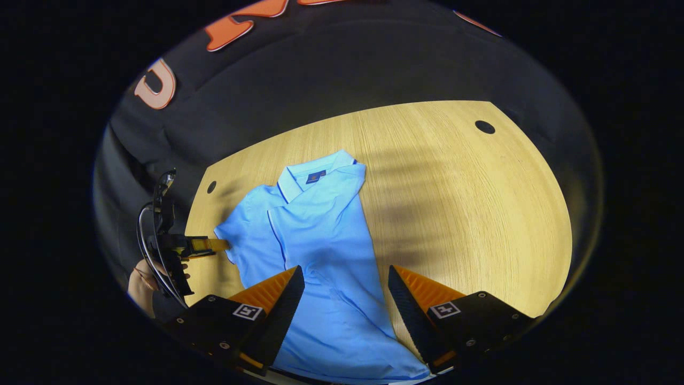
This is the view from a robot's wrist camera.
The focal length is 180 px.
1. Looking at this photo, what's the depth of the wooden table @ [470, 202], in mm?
Maybe 215 millimeters.
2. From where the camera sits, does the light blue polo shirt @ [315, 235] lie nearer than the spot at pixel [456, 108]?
Yes
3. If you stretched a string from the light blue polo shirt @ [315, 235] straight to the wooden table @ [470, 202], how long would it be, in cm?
My estimate is 25.8 centimeters.
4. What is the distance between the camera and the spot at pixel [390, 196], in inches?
About 10.6 inches.
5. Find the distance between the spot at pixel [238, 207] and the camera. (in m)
Depth: 0.369 meters.
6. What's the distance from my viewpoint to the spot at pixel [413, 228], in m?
Close to 0.230 meters.
